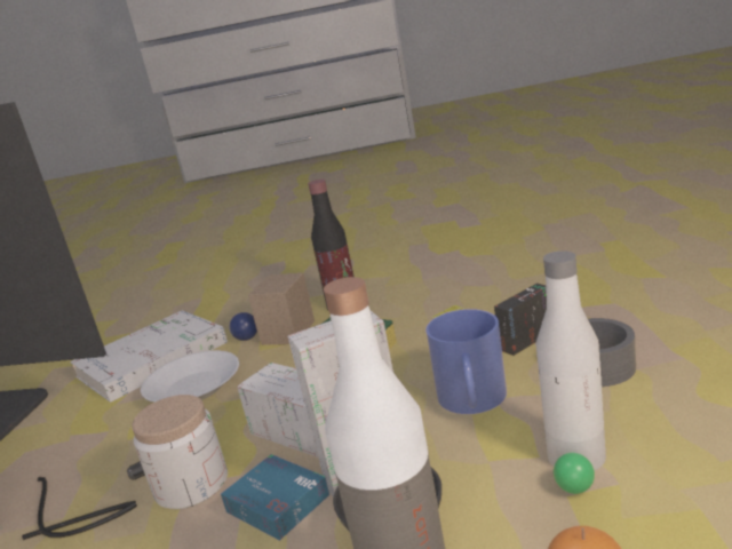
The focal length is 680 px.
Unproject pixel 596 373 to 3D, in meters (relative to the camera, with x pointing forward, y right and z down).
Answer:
(0.666, 0.227, 0.097)

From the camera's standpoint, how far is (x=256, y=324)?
3.643 ft

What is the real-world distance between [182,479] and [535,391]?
0.437m

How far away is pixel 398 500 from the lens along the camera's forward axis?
1.675ft

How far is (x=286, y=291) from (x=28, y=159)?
0.412 meters

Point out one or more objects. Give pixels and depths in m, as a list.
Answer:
- plate (191, 375): 1.060 m
- box (275, 495): 0.714 m
- bottle (328, 238): 1.140 m

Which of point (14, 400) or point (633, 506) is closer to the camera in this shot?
point (633, 506)

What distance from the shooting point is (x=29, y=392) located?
1.097m

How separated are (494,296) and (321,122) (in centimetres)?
150.4

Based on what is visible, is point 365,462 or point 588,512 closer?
point 365,462

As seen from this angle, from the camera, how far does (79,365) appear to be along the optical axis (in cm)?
111.2

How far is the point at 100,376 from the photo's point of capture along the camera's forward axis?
3.469 feet

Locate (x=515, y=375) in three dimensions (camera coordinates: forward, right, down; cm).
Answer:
(89.6, 19.8, 13.4)

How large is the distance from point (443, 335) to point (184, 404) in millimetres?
334

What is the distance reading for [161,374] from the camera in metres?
1.053

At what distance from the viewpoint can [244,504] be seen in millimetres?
709

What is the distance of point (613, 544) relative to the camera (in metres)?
0.539

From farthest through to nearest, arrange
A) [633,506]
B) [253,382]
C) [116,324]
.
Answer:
[116,324], [253,382], [633,506]
